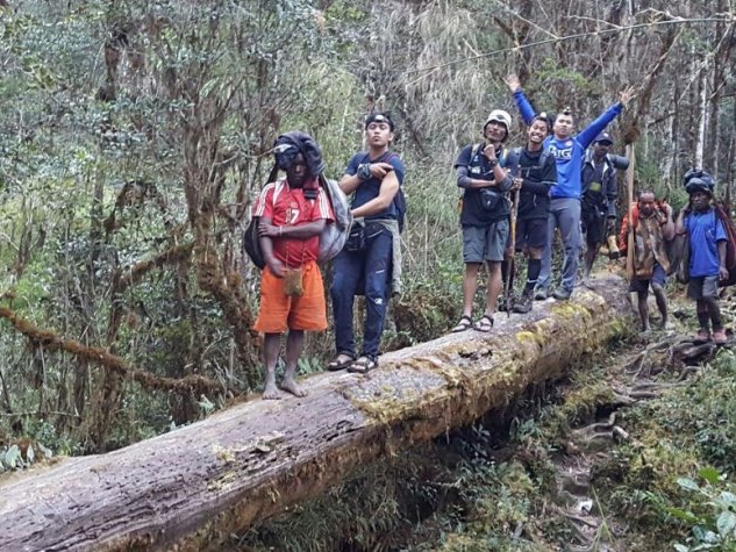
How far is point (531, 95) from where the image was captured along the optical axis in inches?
507

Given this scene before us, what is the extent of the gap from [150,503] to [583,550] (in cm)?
346

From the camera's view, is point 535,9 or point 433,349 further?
point 535,9

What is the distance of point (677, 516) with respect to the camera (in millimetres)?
5347

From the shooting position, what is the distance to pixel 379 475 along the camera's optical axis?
6.08 metres

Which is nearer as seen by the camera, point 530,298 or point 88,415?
point 88,415

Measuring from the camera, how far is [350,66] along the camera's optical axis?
10.6 metres

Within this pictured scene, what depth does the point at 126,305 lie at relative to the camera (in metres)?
7.12

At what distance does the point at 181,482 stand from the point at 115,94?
4.56m

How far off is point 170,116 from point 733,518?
5.37 metres

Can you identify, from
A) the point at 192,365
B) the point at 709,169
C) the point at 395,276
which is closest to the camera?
the point at 395,276

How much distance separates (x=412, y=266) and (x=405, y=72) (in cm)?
316

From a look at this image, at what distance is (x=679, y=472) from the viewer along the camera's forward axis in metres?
6.04

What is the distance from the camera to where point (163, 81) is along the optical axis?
6773 millimetres

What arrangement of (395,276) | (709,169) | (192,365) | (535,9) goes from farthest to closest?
(709,169)
(535,9)
(192,365)
(395,276)

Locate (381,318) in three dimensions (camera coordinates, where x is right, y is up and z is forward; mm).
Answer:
(105, -326, 5732)

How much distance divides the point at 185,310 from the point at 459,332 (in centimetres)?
264

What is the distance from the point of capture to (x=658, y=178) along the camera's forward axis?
1461 cm

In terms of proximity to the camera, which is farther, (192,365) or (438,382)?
(192,365)

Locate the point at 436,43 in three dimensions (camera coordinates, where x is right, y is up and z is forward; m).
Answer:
(1.06, 3.61, 11.77)

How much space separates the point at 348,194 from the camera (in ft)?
19.6

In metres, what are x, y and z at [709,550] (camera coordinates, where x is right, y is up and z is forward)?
(2.24, -1.80, 5.04)

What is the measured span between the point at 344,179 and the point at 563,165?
327 cm
